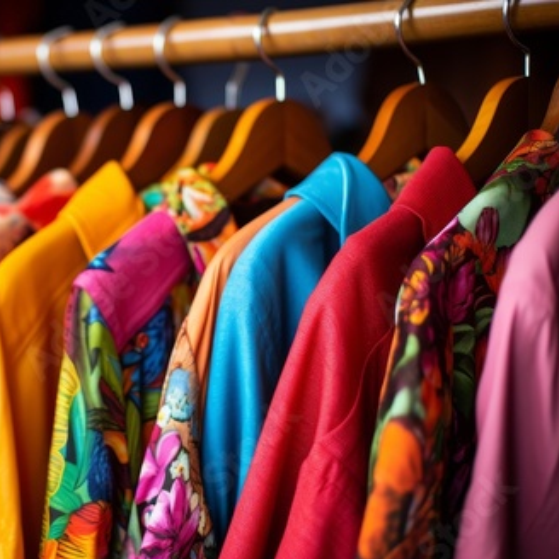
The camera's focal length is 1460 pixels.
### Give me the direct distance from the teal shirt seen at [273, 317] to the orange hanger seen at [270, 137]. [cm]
24.4 cm

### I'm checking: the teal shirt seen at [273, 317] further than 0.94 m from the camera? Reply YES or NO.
YES

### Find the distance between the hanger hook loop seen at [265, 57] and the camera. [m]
1.488 m

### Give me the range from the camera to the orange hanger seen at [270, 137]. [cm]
148.4 cm

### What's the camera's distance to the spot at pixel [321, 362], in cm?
123.4 cm

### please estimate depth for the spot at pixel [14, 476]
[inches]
54.0 in

